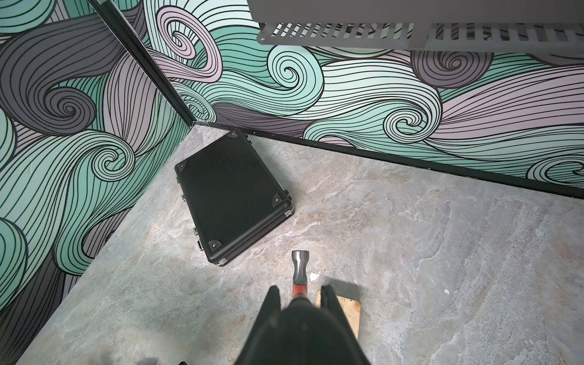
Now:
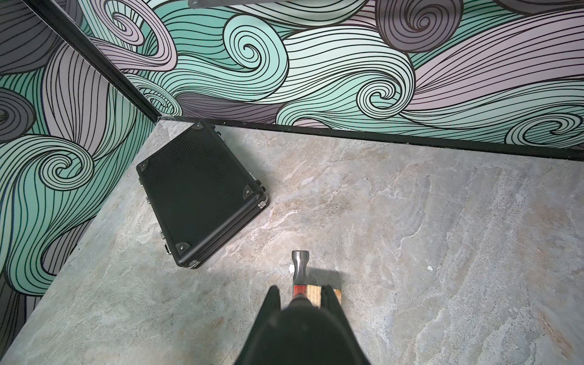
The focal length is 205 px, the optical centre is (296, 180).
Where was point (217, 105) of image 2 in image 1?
[250, 116]
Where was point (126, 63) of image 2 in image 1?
[175, 72]
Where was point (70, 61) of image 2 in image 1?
[129, 68]
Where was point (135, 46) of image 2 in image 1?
[186, 60]
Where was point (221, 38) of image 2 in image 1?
[265, 60]
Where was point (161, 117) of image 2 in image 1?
[195, 121]
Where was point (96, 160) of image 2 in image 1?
[137, 156]
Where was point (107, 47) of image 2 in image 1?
[161, 58]
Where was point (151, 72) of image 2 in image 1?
[196, 82]
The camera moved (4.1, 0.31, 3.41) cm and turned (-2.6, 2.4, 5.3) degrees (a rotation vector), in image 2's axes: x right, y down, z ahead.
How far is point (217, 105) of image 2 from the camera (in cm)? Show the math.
Same point in image 1: (250, 116)
Lens distortion: small
Without the rotation = (250, 116) rotated by (2.6, -2.4, -5.3) degrees = (234, 110)
Disparity in x = 234 - 217 = 17 px
Pixels from centre = 234 - 296 = -62 px
Depth = (focal length * move right - pixels from centre * move ahead) / disparity = (205 * 4.1 - (-62) * 3.41) / 17 = (840.5 - (-211.42)) / 17 = 1051.92 / 17 = 61.9 cm
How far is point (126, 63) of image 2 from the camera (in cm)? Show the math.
Same point in image 1: (175, 72)
Lens distortion: small, but non-square pixels can throw off triangulation
Depth ~ 56.7 cm
